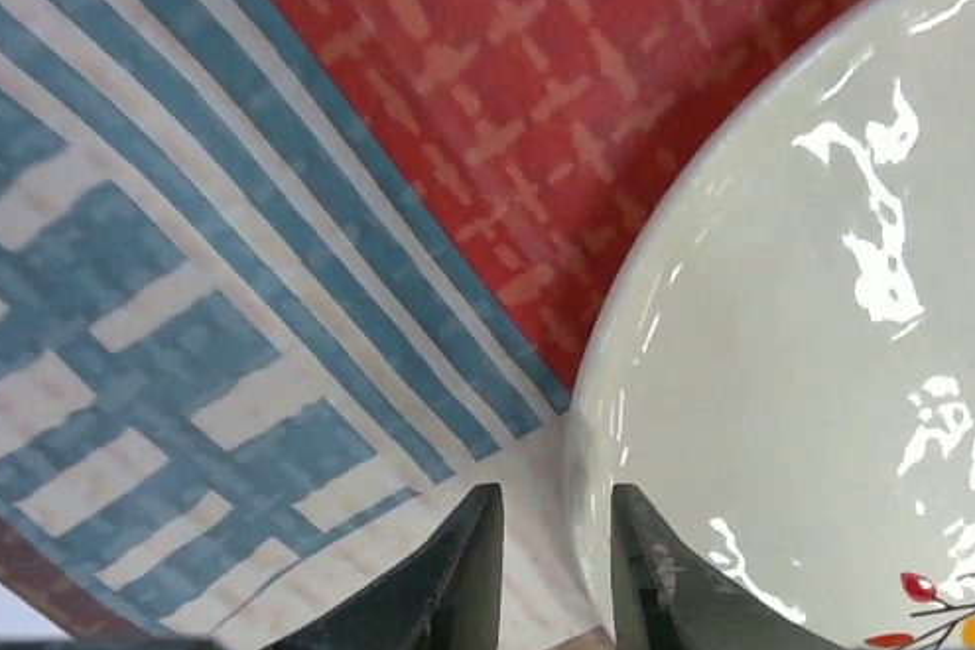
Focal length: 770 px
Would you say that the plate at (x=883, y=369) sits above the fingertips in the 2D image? Yes.
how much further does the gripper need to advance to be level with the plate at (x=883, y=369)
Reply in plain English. Around 3.2 cm to go.
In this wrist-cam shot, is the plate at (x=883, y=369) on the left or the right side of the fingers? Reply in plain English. Right for the plate at (x=883, y=369).
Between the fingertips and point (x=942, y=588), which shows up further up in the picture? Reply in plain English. The fingertips are further up in the picture.
